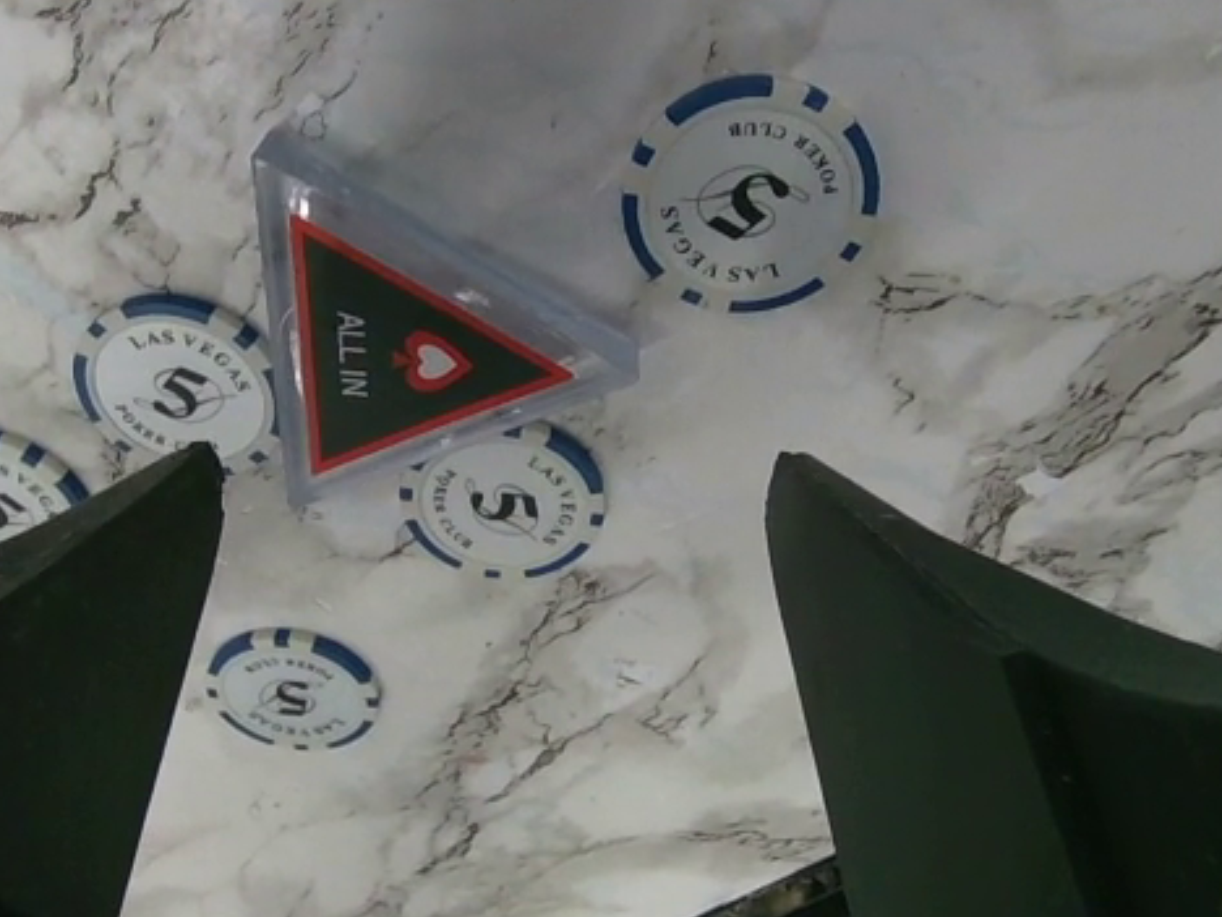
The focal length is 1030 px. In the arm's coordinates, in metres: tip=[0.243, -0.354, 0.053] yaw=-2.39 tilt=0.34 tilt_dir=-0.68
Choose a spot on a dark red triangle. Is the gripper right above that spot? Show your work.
Dark red triangle: at (406, 364)
Going straight down, the gripper lands at: (508, 371)
Gap right in the picture ≈ -0.018 m
Gap up in the picture ≈ 0.002 m
Picture right, in the arm's axes = (cos(yaw), sin(yaw)) = (cos(-2.39), sin(-2.39)) = (-0.731, -0.683)
Picture up, in the arm's axes = (-sin(yaw), cos(yaw)) = (0.683, -0.731)
Move = gap right · picture right + gap up · picture up = -0.018 · (-0.731, -0.683) + 0.002 · (0.683, -0.731) = (0.015, 0.011) m
Target = tip + move = (0.243, -0.354) + (0.015, 0.011) = (0.258, -0.343) m
Distance to move = √(0.015² + 0.011²) = 0.019 m
Lined up (within 0.02 m)? 0.019 < 0.02, so yes
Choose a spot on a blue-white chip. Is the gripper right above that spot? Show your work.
Blue-white chip: at (753, 173)
Going straight down, the gripper lands at: (508, 371)
Gap right in the picture ≈ 0.038 m
Gap up in the picture ≈ 0.034 m
Picture right, in the arm's axes = (cos(yaw), sin(yaw)) = (cos(-2.39), sin(-2.39)) = (-0.731, -0.683)
Picture up, in the arm's axes = (-sin(yaw), cos(yaw)) = (0.683, -0.731)
Move = gap right · picture right + gap up · picture up = 0.038 · (-0.731, -0.683) + 0.034 · (0.683, -0.731) = (-0.005, -0.051) m
Target = tip + move = (0.243, -0.354) + (-0.005, -0.051) = (0.238, -0.405) m
Distance to move = √((-0.005)² + (-0.051)²) = 0.051 m
Lined up (within 0.02 m)? 0.051 ≥ 0.02, so no
